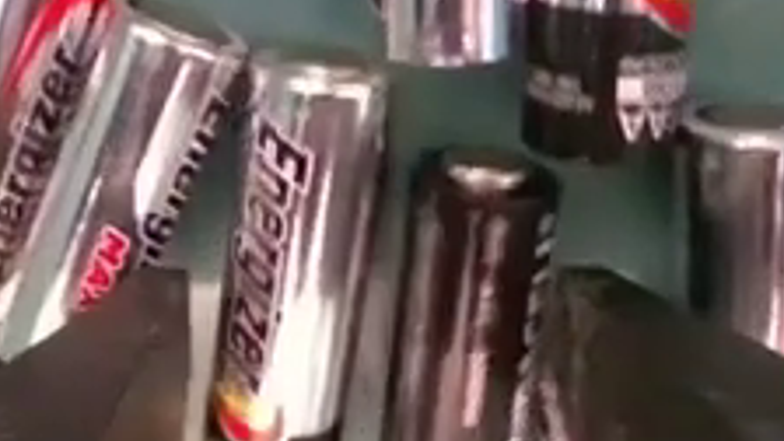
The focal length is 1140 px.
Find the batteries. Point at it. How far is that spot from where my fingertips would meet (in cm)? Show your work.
Where the fingertips would meet: pixel (389, 323), depth ≈ 11.0 cm
Batteries: pixel (313, 152), depth ≈ 9.9 cm
Ahead = object depth - fingertip depth = 9.9 - 11.0 = -1.1 cm
Right of the fingertips ≈ -0.8 cm
Down from the fingertips ≈ -1.7 cm
Total distance = √(ahead² + right² + down²) = √((-1.1)² + (-0.8)² + (-1.7)²) = 2.2 cm
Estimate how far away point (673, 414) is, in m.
0.08
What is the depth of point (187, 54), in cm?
9.8
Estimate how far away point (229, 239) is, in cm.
10.6
